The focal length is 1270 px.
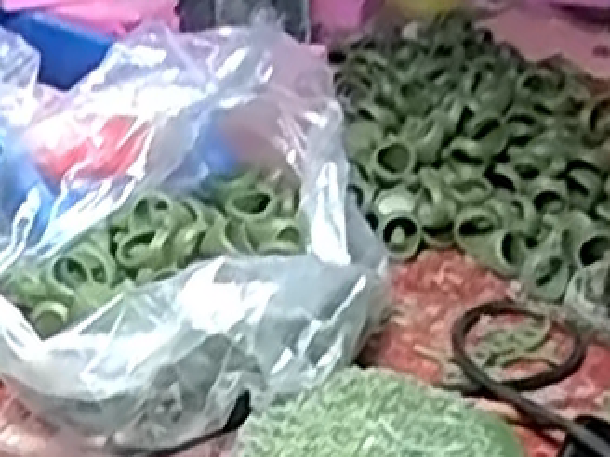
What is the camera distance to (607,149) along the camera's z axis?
79.1 centimetres

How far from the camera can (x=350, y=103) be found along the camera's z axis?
2.402 ft

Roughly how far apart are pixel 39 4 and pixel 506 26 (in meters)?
0.459

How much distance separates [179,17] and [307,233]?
22.6cm

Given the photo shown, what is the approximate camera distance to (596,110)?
0.808 metres

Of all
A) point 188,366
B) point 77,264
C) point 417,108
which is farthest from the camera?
point 417,108

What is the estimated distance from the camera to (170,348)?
451 millimetres

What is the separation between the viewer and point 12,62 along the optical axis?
56.6 cm

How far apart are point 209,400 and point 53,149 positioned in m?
0.156

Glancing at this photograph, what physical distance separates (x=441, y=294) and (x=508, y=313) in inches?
1.43

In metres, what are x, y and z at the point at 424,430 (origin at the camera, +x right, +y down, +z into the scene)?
(0.044, 0.074, 0.469)

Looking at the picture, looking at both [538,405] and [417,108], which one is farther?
[417,108]

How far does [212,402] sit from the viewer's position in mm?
477

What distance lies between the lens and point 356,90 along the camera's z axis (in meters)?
0.742

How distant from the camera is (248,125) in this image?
2.051ft

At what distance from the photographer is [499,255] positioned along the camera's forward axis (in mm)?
633

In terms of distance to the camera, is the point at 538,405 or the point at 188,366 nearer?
the point at 188,366

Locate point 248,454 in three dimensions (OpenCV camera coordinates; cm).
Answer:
(-2.1, 8.3, 46.2)

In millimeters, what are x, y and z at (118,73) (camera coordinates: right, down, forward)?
(-81, -67, 552)

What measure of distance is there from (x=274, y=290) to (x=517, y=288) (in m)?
0.176

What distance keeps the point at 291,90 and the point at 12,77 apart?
134 mm

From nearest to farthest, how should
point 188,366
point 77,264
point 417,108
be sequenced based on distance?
point 188,366, point 77,264, point 417,108
